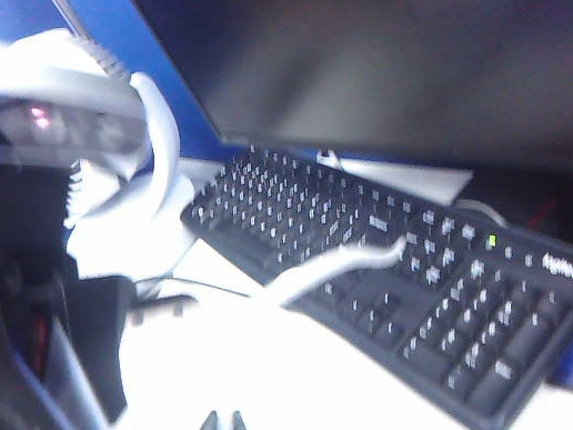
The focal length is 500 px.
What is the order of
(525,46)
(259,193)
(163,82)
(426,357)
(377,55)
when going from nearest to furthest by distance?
(525,46) → (377,55) → (426,357) → (259,193) → (163,82)

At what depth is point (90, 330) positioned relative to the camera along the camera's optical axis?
0.540ft

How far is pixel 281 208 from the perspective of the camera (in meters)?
0.547

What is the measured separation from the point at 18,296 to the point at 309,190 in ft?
1.295

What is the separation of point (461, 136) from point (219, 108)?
210mm

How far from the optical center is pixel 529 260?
377 millimetres

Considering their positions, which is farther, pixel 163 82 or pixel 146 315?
pixel 163 82

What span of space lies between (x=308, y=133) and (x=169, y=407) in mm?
275

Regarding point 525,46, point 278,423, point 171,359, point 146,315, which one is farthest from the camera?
point 171,359

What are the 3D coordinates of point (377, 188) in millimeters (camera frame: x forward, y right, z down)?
(498, 89, -26)

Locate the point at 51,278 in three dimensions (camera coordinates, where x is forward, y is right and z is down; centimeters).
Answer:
(18.5, -8.7, 2.3)

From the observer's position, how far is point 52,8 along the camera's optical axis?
71.7cm

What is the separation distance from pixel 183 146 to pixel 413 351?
0.544 m

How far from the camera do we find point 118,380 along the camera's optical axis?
0.154 m

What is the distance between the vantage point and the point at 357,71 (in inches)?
12.82

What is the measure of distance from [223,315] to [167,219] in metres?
0.211

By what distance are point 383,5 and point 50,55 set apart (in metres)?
0.410

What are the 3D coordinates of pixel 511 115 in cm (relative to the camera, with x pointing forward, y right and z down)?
(29.3, 12.7, -5.7)

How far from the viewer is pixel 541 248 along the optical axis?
37.9cm

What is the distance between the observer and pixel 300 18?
0.315 metres

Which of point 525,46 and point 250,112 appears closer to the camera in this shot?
point 525,46

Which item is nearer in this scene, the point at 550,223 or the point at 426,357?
the point at 426,357

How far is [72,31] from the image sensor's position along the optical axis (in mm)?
741
